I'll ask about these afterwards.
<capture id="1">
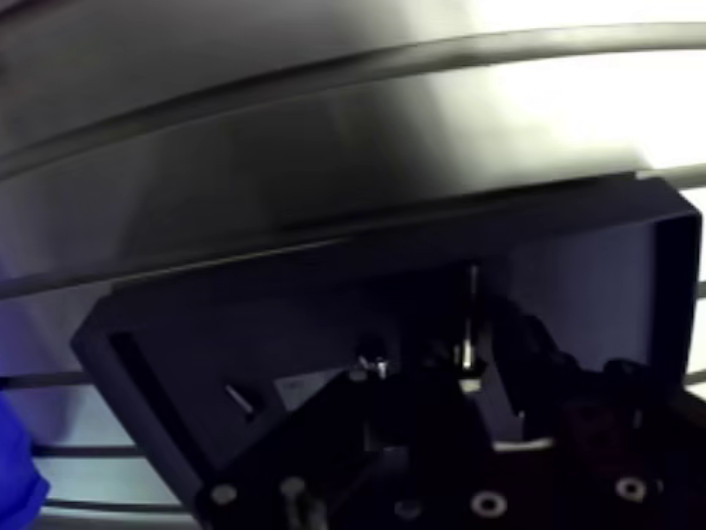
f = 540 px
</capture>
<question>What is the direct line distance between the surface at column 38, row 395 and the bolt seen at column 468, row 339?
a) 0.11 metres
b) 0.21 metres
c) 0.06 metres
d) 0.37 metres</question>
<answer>b</answer>
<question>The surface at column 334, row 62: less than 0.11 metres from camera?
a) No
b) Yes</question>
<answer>a</answer>
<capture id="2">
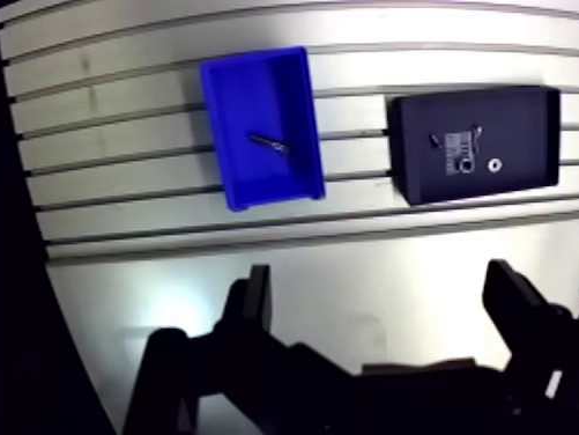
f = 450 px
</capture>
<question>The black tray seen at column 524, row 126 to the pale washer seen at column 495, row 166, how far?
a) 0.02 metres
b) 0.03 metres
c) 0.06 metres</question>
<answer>c</answer>
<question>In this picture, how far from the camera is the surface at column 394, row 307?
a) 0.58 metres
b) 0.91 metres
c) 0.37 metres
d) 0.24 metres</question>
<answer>a</answer>
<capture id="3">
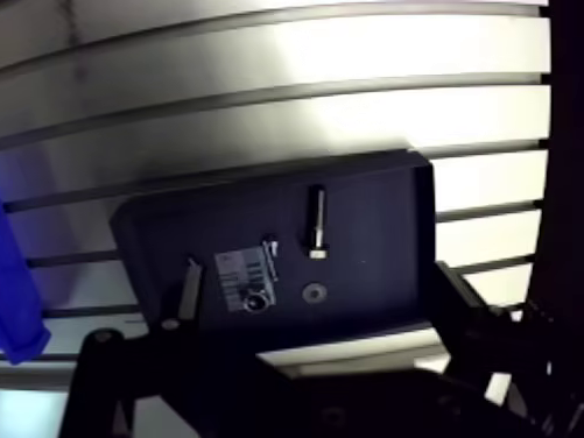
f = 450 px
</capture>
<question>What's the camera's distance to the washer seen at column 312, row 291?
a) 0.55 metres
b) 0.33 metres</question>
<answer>b</answer>
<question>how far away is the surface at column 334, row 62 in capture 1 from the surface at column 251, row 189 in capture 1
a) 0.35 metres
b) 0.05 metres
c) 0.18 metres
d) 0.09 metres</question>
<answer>b</answer>
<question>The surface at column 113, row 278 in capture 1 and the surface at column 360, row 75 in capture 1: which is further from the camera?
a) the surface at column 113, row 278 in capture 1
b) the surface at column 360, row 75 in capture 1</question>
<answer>a</answer>
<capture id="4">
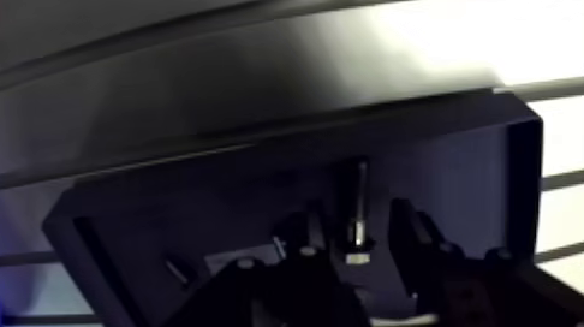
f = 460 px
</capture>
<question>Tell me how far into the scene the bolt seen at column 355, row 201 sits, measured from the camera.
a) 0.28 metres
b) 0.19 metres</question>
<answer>b</answer>
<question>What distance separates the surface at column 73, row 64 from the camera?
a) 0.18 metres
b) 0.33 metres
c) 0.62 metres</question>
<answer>a</answer>
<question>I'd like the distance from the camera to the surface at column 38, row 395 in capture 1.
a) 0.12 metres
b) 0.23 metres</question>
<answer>b</answer>
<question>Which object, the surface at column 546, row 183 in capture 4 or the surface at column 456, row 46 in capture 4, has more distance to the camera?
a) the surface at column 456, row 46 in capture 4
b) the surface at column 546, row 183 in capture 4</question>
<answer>b</answer>
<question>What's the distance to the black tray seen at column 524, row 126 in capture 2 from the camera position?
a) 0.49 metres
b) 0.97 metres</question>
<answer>a</answer>
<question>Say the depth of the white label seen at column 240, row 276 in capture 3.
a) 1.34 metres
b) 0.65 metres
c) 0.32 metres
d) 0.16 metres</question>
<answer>c</answer>
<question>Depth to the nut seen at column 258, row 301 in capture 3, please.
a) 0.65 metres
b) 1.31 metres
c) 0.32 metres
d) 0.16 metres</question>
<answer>c</answer>
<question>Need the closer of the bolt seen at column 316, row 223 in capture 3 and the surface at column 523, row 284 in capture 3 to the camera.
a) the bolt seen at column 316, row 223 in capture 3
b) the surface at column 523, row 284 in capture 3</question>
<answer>a</answer>
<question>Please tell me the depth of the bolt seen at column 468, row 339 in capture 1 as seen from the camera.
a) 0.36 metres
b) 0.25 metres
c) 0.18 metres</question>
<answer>c</answer>
